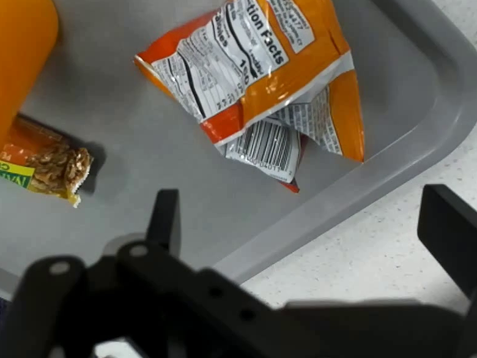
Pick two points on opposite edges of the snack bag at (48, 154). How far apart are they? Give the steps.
Actual span ≈ 4.1 cm
Endpoints: (33, 191), (58, 133)
Span in pixels = sqrt((58 - 33)^2 + (191 - 133)^2) = 63 px
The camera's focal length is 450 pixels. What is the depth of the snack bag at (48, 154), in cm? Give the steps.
Depth = focal length * actual span / span in pixels = 450 * 4.1 / 63 = 29.3 cm
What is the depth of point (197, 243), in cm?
35.7
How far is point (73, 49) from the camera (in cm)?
26.1
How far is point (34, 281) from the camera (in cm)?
10.3
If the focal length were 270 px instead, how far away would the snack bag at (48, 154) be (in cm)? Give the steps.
Depth = focal length * actual span / span in pixels = 270 * 4.1 / 63 = 17.6 cm
